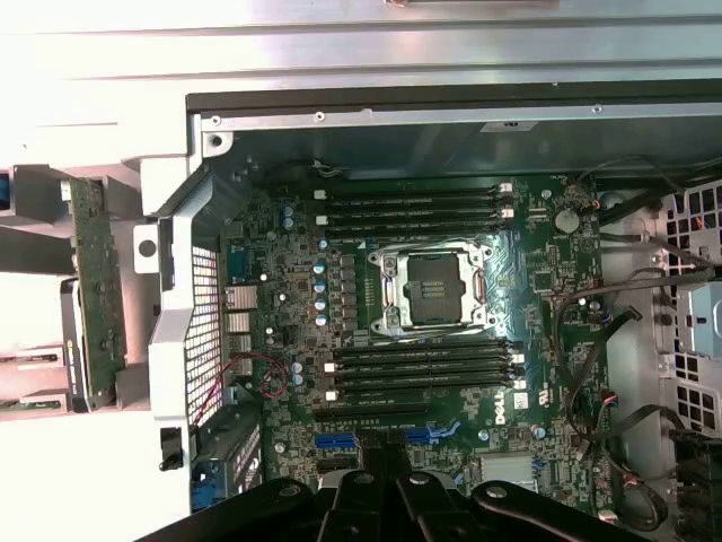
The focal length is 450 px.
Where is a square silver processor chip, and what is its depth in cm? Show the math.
Pixel: (432, 282)
Opposite edges: (382, 292), (483, 285)
Size in the image = sqrt((483 - 382)**2 + (292 - 285)**2) = 101 px
True size ~ 8.2 cm
Distance from the camera = focal length * true size / size in the image = 450 * 8.2 / 101 = 36.5 cm
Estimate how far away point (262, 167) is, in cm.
29.5
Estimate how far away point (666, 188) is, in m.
0.37
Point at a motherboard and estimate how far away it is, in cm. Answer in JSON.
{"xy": [397, 302], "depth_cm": 35.6}
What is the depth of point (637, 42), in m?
0.39
